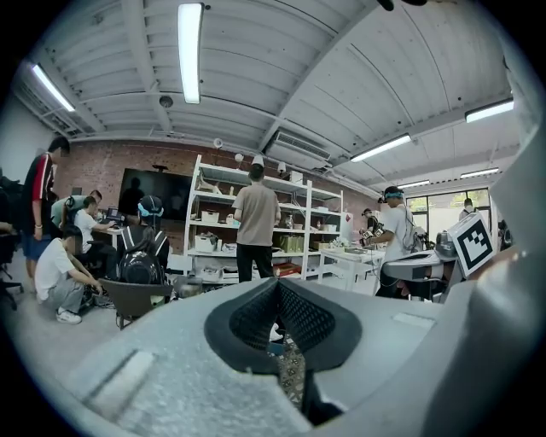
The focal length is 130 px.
1. How much is the distance from the point at (297, 184) to the point at (180, 158)? Give it in m. Number only.
2.28
2. How far into the scene is the point at (212, 136), counting from the camera? Give it in m. Number only.
2.39
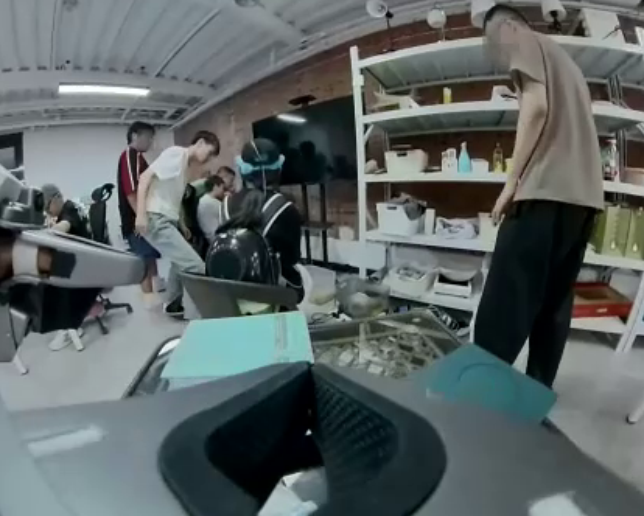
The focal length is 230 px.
3. How much is the distance from the point at (148, 328) to the point at (227, 209)? Give it in m. Number only.
1.37
4. How far into the scene is the point at (430, 199), counting from the camera? Give it in m. Number only.
1.87
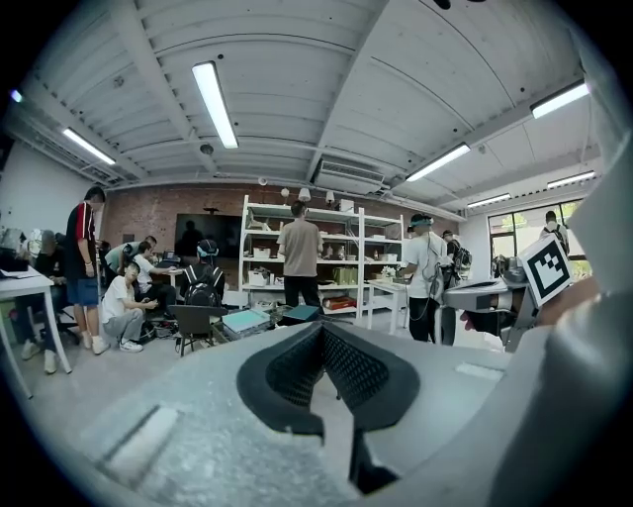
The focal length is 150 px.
5. How much is the distance from the point at (416, 149) to the point at (440, 231)? Give it in m. Number only.
3.34
6. How far into the scene is the point at (358, 203), counting from the camera? Give it in m. Number only.
3.26
